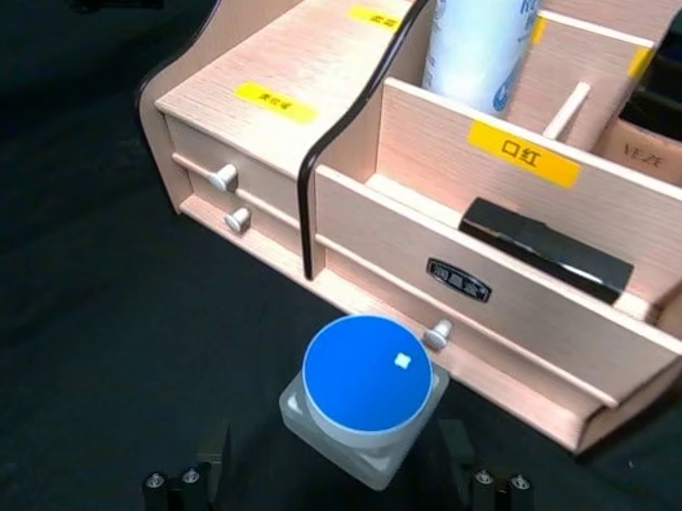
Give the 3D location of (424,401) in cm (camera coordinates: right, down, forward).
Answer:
(3.3, 5.8, 20.0)

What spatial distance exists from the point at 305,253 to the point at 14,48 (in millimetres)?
388

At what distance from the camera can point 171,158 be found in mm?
305

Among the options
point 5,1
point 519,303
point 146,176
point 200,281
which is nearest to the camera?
point 519,303

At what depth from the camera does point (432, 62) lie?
24.6cm

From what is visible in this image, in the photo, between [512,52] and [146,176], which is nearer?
[512,52]

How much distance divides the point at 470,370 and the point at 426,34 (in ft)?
0.568

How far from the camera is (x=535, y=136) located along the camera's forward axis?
224 mm

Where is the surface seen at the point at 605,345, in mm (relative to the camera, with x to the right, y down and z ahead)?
(100, 34, 197)

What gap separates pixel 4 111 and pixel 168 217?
200mm

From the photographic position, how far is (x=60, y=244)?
1.044 ft

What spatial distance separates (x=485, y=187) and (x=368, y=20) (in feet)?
0.478

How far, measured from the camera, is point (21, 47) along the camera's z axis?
18.12 inches

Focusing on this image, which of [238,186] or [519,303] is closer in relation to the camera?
[519,303]

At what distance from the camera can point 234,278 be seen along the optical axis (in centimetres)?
30.3

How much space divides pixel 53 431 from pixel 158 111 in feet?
0.589

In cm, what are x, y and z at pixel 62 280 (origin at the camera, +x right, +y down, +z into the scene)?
(-17.1, 1.5, 30.1)

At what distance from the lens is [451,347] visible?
27.1 centimetres

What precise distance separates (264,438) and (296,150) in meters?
0.143

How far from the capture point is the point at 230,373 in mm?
266

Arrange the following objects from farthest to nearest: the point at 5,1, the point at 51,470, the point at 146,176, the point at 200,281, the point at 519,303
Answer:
the point at 5,1 → the point at 146,176 → the point at 200,281 → the point at 51,470 → the point at 519,303

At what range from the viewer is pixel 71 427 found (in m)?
0.248

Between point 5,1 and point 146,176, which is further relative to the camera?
point 5,1
